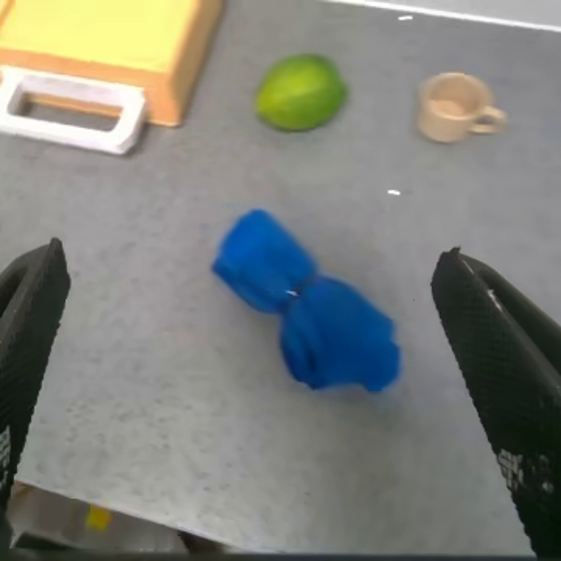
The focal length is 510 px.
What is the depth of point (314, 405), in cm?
40.4
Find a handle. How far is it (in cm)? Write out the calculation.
Position in the image: (22, 80)
Endpoints: (61, 142), (73, 76)
Span in the image = √((73 − 61)² + (142 − 76)²) = 67 px
Real span ≈ 6.5 cm
Depth = focal length × real span ÷ span in the image = 510 × 6.5 ÷ 67 = 49.5 cm
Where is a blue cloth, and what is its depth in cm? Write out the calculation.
Position in the image: (337, 345)
Endpoints: (223, 245), (385, 386)
Span in the image = √((385 − 223)² + (386 − 245)²) = 215 px
Real span ≈ 16.7 cm
Depth = focal length × real span ÷ span in the image = 510 × 16.7 ÷ 215 = 39.6 cm
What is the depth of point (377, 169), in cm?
47.6
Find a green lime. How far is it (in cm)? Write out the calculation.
Position in the image: (303, 91)
Endpoints: (270, 123), (331, 62)
Span in the image = √((331 − 270)² + (123 − 62)²) = 86 px
Real span ≈ 7.4 cm
Depth = focal length × real span ÷ span in the image = 510 × 7.4 ÷ 86 = 43.9 cm
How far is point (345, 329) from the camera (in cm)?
38.1
